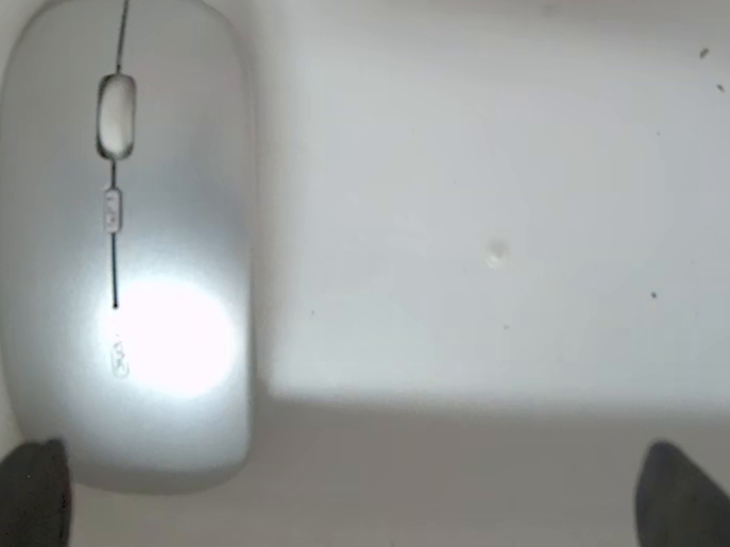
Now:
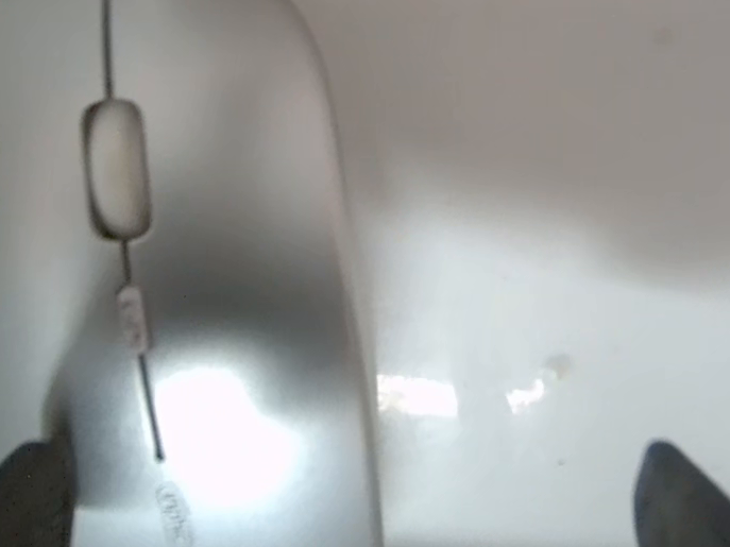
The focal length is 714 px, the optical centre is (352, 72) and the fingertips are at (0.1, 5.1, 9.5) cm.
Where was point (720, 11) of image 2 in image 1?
out of view
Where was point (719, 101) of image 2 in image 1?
[592, 50]
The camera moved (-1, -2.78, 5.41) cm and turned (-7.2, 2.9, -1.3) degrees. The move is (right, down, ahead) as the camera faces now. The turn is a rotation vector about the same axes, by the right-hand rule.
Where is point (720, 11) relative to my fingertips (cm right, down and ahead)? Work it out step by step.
Match in image 1: out of view, so can't triangulate
Depth ≈ 10.3 cm
Right of the camera = (x − centre x) × depth ÷ focal length = (720 − 352) × 10.3 ÷ 714 = 5.3 cm
Down from the camera = (y − centre y) × depth ÷ focal length = (11 − 72) × 10.3 ÷ 714 = -0.9 cm
From the fingertips = (right, down, depth) − fingertips = (5.3, -0.9, 10.3) − (0.1, 5.1, 9.5) = (5.2, -6.0, 0.8) cm
Would the fingertips close on that exact spot? no
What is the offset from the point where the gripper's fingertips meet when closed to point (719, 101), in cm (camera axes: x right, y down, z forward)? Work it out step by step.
Match in image 1: (592, 50)
Lens distortion: small
Without the rotation = (592, 50) rotated by (7.2, -2.9, 1.3) degrees = (556, -35)
Parallax in x = 556 − 719 = -163 px
Pixels from centre = 556 − 352 = 204 px
Depth = (focal length × move right − pixels from centre × move ahead) ÷ parallax = (714 × (-1) − 204 × 5.41) ÷ (-163) = (-714 − 1103.64) ÷ (-163) = -1817.64 ÷ (-163) = 11.2 cm
Right of the camera = (x − centre x) × depth ÷ focal length = (719 − 352) × 11.2 ÷ 714 = 5.8 cm
Down from the camera = (y − centre y) × depth ÷ focal length = (101 − 72) × 11.2 ÷ 714 = 0.5 cm
From the fingertips = (right, down, depth) − fingertips = (5.8, 0.5, 11.2) − (0.1, 5.1, 9.5) = (5.7, -4.6, 1.7) cm
Would the fingertips close on that exact spot? no
